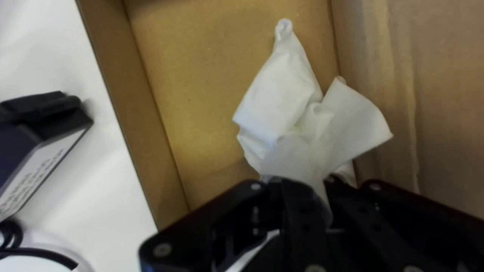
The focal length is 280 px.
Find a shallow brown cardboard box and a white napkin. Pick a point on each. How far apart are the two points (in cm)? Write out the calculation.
Shallow brown cardboard box: pixel (182, 49), depth ~ 16.8 cm
White napkin: pixel (306, 132), depth ~ 14.7 cm
Gap in the image plane ~ 8.7 cm
Depth gap = 16.8 - 14.7 = 2.1 cm
Distance = sqrt(gap in the image plane**2 + depth gap**2) = sqrt(8.7**2 + 2.1**2) = 8.9 cm
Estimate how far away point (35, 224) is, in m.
0.21
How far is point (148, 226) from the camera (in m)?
0.20
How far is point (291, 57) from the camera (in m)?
0.15
